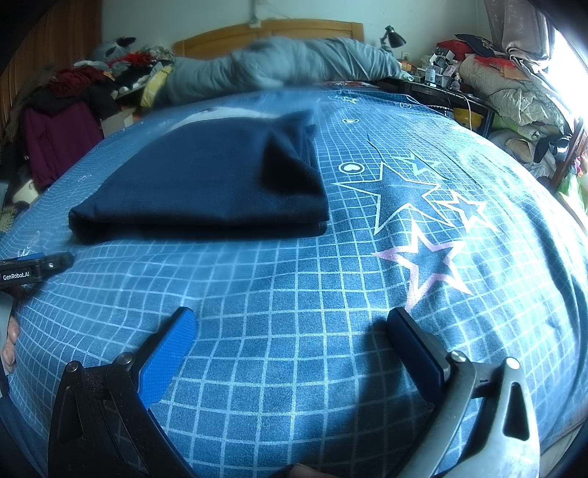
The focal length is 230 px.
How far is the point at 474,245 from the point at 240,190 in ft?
0.643

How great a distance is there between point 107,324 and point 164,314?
4.8 cm

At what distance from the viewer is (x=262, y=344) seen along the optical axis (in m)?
0.102

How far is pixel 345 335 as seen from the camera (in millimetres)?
104

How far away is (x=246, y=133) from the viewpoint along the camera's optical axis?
22.5 cm

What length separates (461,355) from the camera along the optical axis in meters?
0.061

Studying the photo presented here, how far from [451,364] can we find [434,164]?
0.873 feet

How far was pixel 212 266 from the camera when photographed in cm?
14.1

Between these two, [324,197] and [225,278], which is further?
[324,197]

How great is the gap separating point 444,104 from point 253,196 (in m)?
1.426

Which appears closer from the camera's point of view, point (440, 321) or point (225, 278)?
point (440, 321)

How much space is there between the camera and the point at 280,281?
13.0cm

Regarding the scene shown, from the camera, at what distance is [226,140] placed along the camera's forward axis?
215mm

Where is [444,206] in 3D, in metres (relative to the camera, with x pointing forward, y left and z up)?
(0.176, -0.143, 0.036)

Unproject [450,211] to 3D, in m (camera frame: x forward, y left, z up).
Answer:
(0.171, -0.147, 0.031)

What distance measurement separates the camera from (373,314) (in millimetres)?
112

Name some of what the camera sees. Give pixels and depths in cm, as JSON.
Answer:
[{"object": "blue grid-patterned bed cover", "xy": [294, 294], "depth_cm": 12.3}]

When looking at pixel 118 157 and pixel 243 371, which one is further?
pixel 118 157
